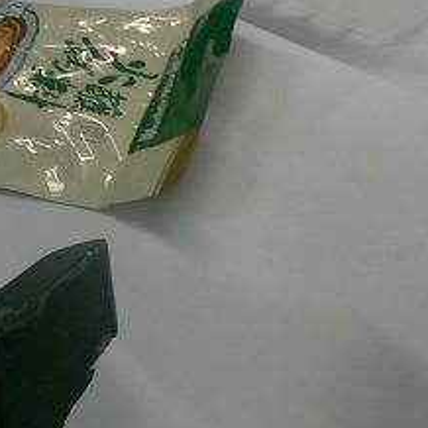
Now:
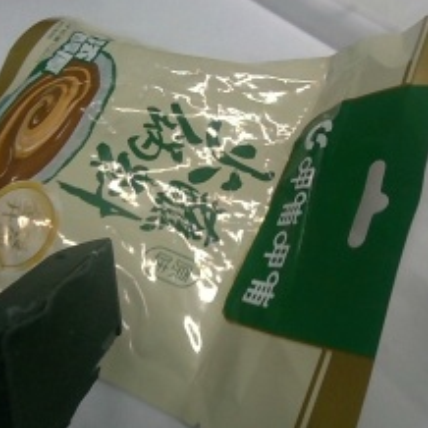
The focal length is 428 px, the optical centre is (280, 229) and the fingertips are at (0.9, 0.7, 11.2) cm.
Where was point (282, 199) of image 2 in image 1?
[163, 84]
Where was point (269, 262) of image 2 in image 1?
[155, 117]
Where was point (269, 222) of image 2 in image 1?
[155, 99]
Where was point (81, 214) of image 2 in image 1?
[24, 109]
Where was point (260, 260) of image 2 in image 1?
[149, 118]
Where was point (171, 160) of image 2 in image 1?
[85, 72]
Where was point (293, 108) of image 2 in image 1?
[169, 35]
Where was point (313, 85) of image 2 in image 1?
[181, 20]
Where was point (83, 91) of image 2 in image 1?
[15, 34]
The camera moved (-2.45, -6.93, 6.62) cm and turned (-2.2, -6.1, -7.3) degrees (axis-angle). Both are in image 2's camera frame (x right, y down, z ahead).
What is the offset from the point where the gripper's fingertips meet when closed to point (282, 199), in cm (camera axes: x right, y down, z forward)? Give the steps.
Same point in image 1: (163, 84)
Lens distortion: small
Corrected for the turn = (163, 84) rotated by (2.2, 6.1, 7.3) degrees = (229, 58)
Shift in y = 58 − 199 = -141 px
Pixels from centre = 58 − 229 = -171 px
Depth = (focal length × move down − pixels from centre × move ahead) ÷ shift = (428 × (-6.93) − (-171) × 6.62) ÷ (-141) = (-2966.04 − (-1132.02)) ÷ (-141) = -1834.02 ÷ (-141) = 13.0 cm
Right of the camera = (x − centre x) × depth ÷ focal length = (282 − 280) × 13.0 ÷ 428 = 0.1 cm
Down from the camera = (y − centre y) × depth ÷ focal length = (199 − 229) × 13.0 ÷ 428 = -0.9 cm
From the fingertips = (right, down, depth) − fingertips = (0.1, -0.9, 13.0) − (0.9, 0.7, 11.2) = (-0.8, -1.6, 1.8) cm
If I closed now, would that point be between the fingertips? no
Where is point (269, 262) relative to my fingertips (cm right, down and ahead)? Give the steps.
Same point in image 1: (155, 117)
Lens distortion: small
Corrected for the turn = (155, 117) rotated by (2.2, 6.1, 7.3) degrees = (218, 90)
Shift in y = 90 − 262 = -172 px
Pixels from centre = 90 − 229 = -139 px
Depth = (focal length × move down − pixels from centre × move ahead) ÷ shift = (428 × (-6.93) − (-139) × 6.62) ÷ (-172) = (-2966.04 − (-920.18)) ÷ (-172) = -2045.86 ÷ (-172) = 11.9 cm
Right of the camera = (x − centre x) × depth ÷ focal length = (269 − 280) × 11.9 ÷ 428 = -0.3 cm
Down from the camera = (y − centre y) × depth ÷ focal length = (262 − 229) × 11.9 ÷ 428 = 0.9 cm
From the fingertips = (right, down, depth) − fingertips = (-0.3, 0.9, 11.9) − (0.9, 0.7, 11.2) = (-1.2, 0.2, 0.7) cm
If I closed now, would that point be between the fingertips? maybe
